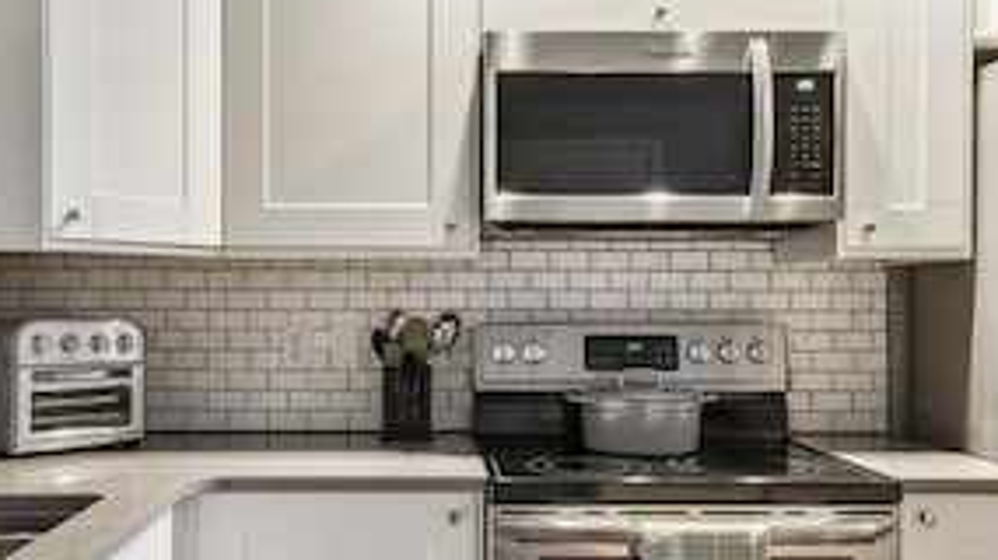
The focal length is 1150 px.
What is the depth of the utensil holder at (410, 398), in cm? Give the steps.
Opposite edges: (407, 353), (407, 443)
Real size ≈ 21.4 cm
Size in the image = 443 - 353 = 90 px
Depth = focal length · real size / size in the image = 1150 · 21.4 / 90 = 273.4 cm
